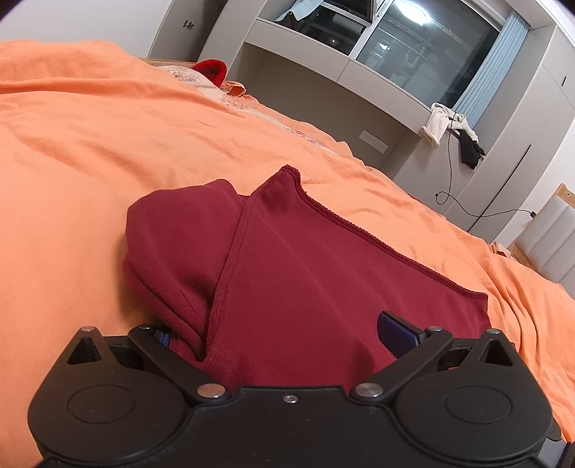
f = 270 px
In the comparison between pixel x=121, y=146 and pixel x=492, y=270, the closer to the camera is pixel x=121, y=146.
In camera coordinates, pixel x=161, y=127 has a depth of 30.1 cm.
The range from the camera to pixel x=238, y=52 is 142.3 cm.
The image puts pixel x=478, y=406 at a depth of 4.7 cm.
The camera's distance to pixel x=360, y=181 comes out to 55.3 cm.
Seen from the camera, pixel x=441, y=343 lies at a depth of 8.2 cm.
